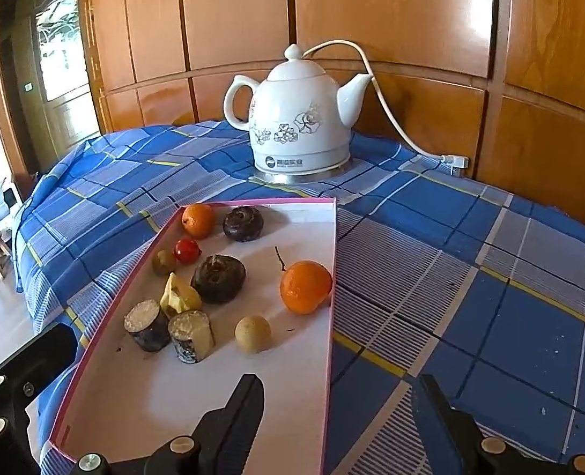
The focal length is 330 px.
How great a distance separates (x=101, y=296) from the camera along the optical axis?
307 millimetres

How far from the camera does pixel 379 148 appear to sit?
560 mm

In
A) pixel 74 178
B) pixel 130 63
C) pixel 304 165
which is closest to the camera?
pixel 304 165

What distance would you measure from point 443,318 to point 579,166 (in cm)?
36.0

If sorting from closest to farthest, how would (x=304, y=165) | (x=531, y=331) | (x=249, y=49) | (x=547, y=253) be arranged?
1. (x=531, y=331)
2. (x=547, y=253)
3. (x=304, y=165)
4. (x=249, y=49)

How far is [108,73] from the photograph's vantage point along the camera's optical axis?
1148 mm

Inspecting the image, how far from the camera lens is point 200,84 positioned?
0.820 m

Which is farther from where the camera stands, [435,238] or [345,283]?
[435,238]

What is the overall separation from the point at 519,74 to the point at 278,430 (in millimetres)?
522

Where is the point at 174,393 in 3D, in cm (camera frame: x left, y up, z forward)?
(8.9, -10.8, 20.8)

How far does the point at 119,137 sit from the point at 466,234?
93.3cm

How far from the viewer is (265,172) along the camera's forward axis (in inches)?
19.07

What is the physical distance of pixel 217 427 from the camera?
7.8cm

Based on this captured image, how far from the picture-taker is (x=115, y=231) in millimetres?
387

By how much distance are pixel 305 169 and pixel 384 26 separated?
0.946 feet

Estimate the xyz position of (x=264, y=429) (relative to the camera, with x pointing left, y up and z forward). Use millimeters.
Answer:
(21, -119, 181)

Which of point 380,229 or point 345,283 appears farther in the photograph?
point 380,229

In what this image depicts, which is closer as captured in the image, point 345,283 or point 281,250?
point 345,283

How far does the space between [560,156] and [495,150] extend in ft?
0.355

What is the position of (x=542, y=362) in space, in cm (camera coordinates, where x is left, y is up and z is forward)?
(-20.0, -9.4, 19.5)

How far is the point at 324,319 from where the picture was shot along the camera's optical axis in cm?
25.1

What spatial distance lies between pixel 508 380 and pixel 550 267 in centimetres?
17.5

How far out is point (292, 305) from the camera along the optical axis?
24.5 cm
